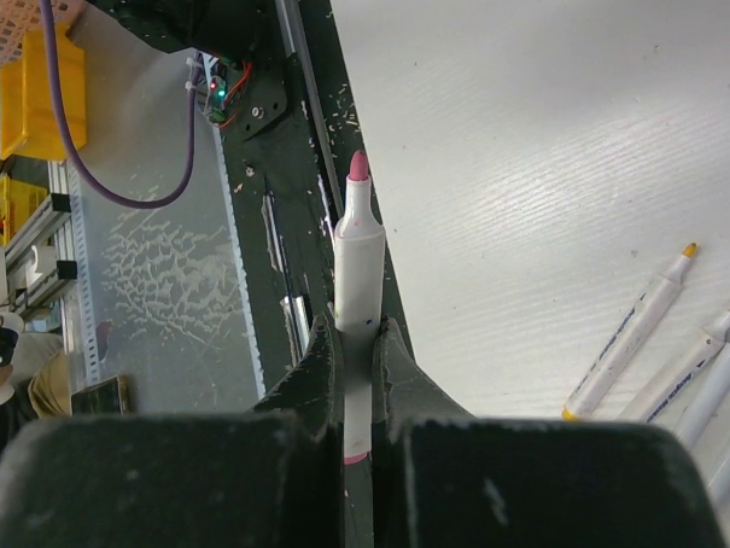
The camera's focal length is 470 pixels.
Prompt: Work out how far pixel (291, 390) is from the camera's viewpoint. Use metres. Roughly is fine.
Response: ~0.09 metres

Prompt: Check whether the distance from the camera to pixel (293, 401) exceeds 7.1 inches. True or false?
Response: False

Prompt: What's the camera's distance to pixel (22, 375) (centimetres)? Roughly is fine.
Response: ~99 centimetres

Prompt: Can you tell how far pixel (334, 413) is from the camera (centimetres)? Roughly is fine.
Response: ~8 centimetres

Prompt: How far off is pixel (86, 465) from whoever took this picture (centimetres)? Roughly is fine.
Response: ~3 centimetres

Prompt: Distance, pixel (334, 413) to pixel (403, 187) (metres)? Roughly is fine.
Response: ~0.27 metres

